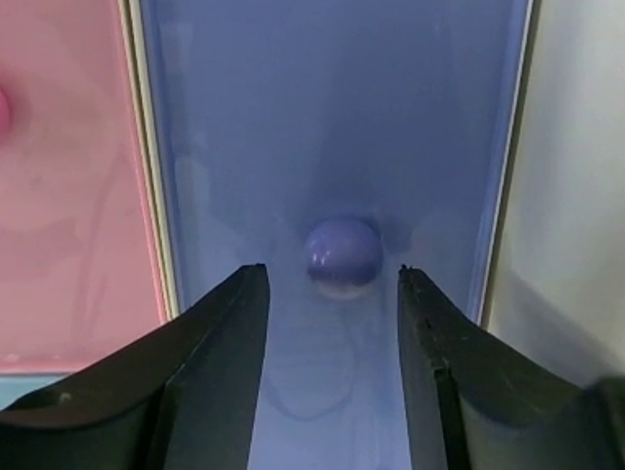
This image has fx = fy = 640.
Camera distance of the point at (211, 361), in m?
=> 0.098 metres.
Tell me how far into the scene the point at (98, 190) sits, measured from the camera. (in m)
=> 0.146 metres.
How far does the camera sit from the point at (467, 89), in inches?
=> 5.2 inches.
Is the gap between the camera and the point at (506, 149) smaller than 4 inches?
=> No.
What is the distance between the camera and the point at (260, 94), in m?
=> 0.133 metres.
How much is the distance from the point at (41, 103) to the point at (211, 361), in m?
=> 0.072 metres.
